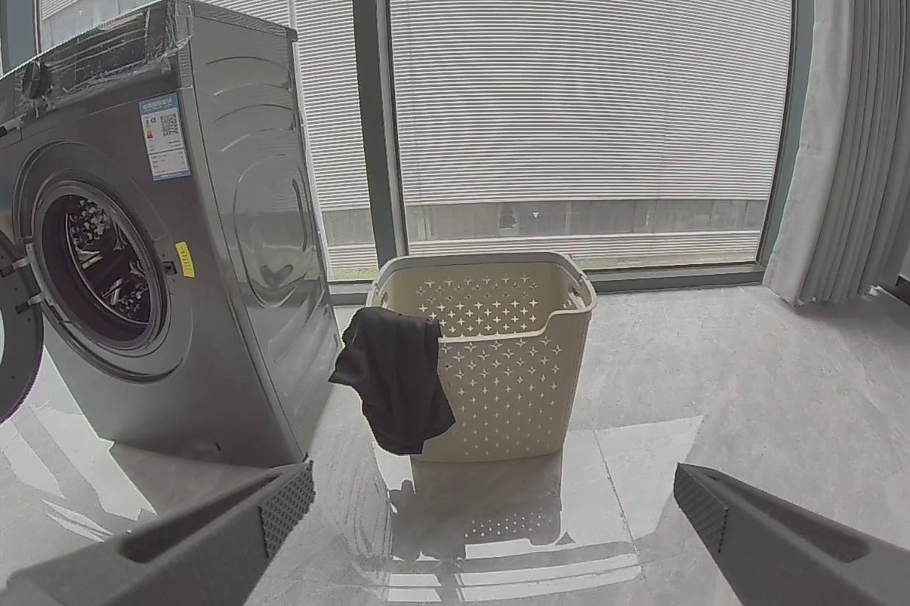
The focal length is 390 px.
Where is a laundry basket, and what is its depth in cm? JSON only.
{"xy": [515, 314], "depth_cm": 86.3}
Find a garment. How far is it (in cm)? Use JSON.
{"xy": [389, 350], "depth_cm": 56.7}
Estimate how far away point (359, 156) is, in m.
1.17
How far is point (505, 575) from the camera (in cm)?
53.0
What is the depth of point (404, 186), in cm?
125.6
